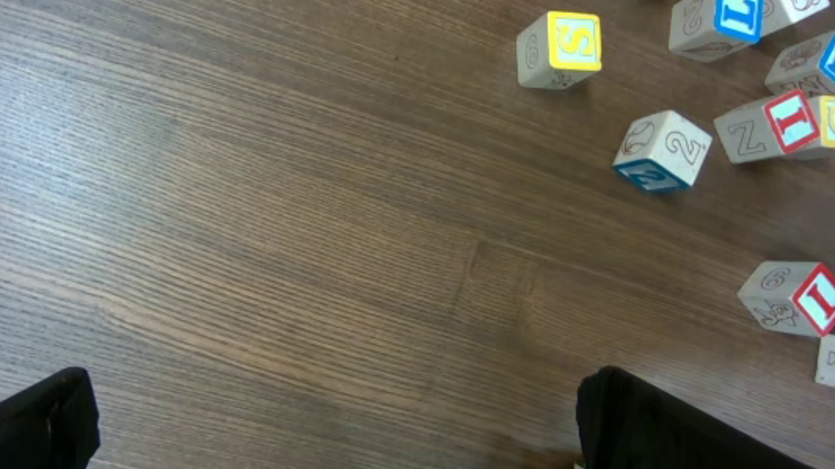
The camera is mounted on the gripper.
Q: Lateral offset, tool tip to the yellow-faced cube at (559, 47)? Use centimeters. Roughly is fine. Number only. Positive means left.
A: -11
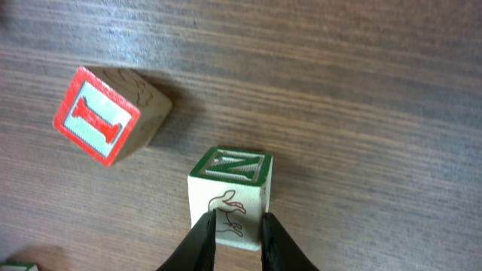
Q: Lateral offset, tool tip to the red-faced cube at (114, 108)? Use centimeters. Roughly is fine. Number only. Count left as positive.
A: +5
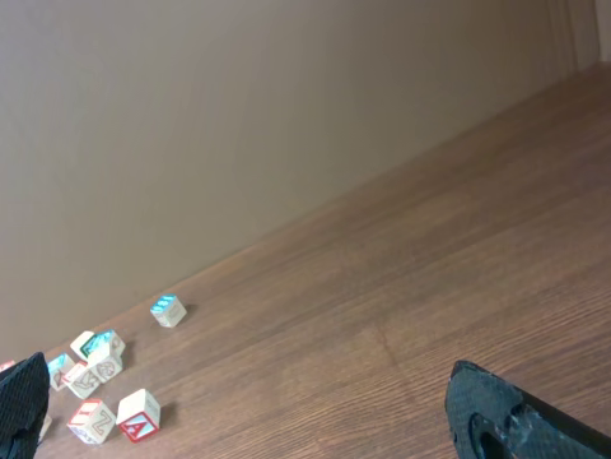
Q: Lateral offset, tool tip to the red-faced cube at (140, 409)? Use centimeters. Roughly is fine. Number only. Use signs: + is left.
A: +10
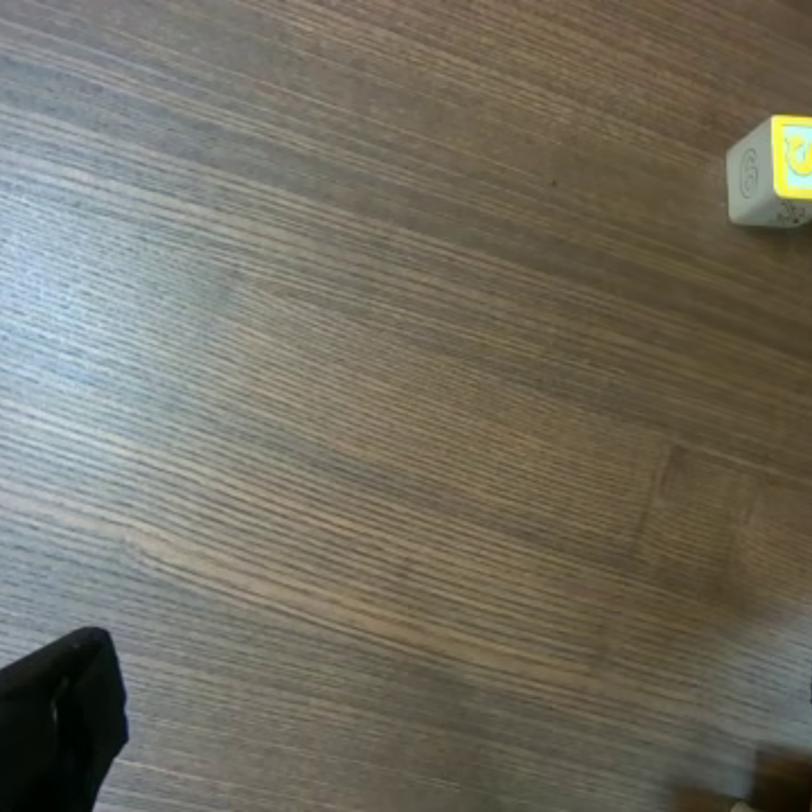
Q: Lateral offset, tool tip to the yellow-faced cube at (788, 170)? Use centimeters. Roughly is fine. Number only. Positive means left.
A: -11
